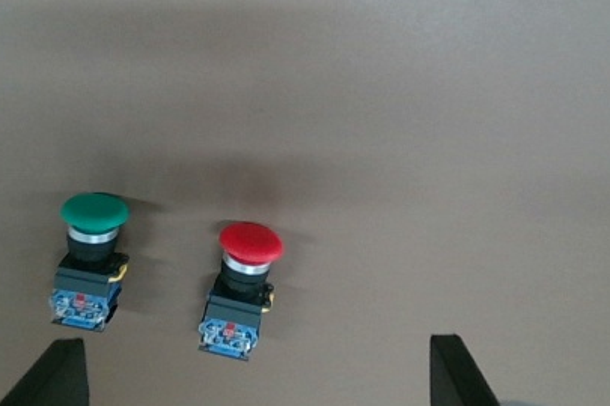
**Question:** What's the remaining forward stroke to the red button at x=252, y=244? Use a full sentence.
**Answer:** Along where the gripper points, the separation between its tips and the red button at x=252, y=244 is 180 mm.

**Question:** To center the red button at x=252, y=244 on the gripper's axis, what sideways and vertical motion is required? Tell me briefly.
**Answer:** Shift 14 mm left and 26 mm down.

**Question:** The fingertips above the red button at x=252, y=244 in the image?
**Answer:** No.

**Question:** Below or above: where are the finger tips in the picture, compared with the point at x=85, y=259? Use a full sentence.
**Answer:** The finger tips appear below the point at x=85, y=259 in the picture.

